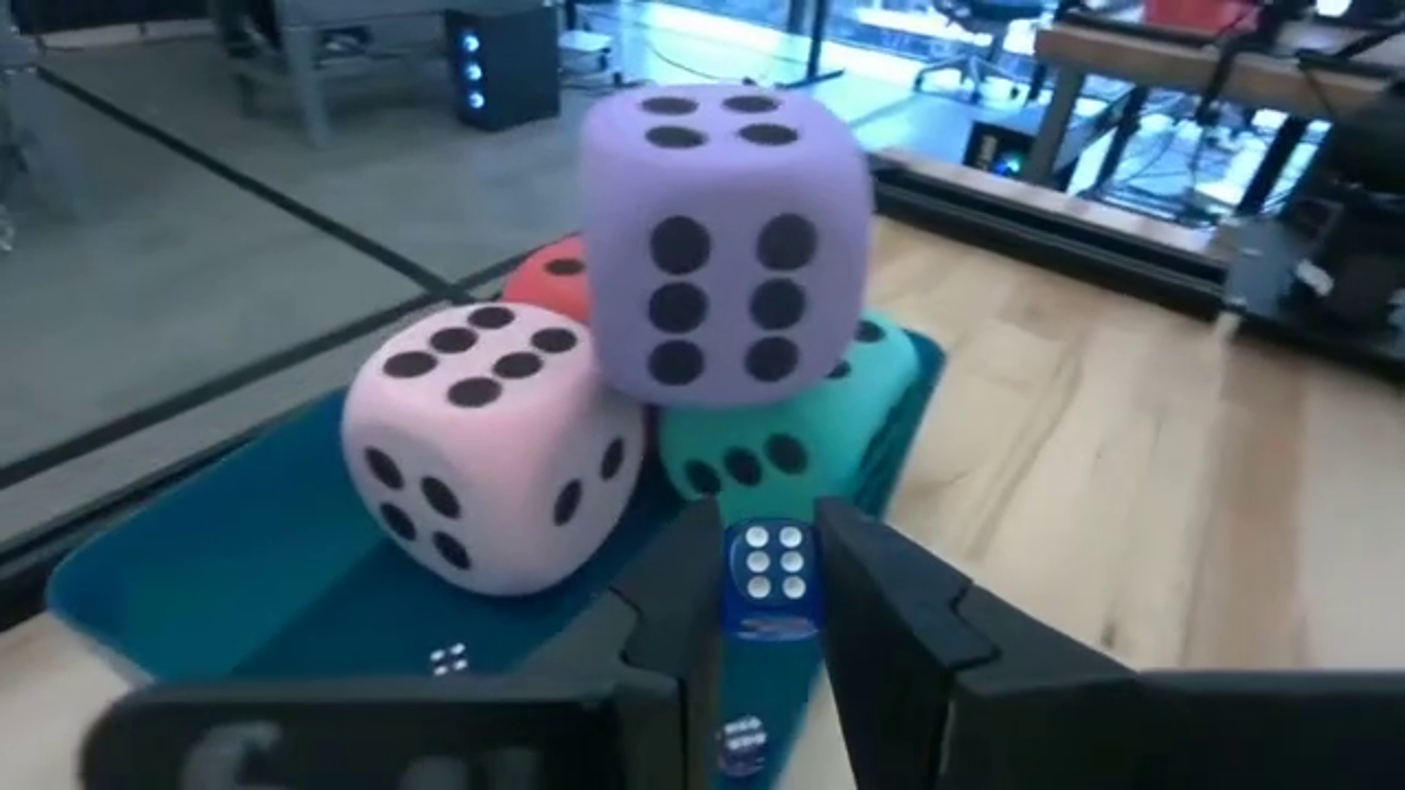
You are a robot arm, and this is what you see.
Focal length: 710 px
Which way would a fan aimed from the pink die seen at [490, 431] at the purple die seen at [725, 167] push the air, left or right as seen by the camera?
Right.
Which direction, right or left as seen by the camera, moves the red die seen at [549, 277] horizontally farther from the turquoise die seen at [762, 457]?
Left.
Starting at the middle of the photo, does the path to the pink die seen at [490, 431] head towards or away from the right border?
Away from.
